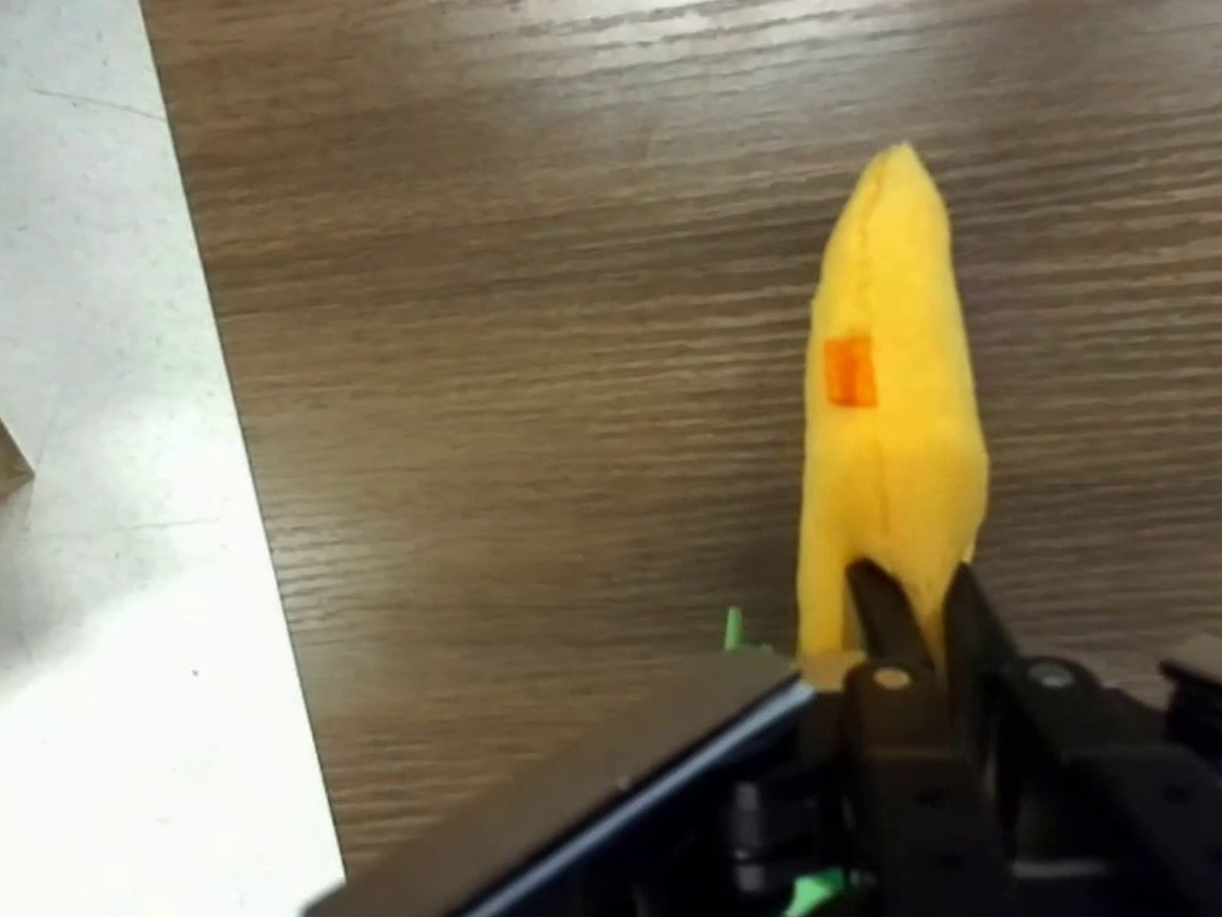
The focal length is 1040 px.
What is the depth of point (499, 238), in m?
0.211
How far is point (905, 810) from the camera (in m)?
0.097
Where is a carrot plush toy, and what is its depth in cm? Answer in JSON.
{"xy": [896, 457], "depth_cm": 15.8}
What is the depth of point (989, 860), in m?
0.091
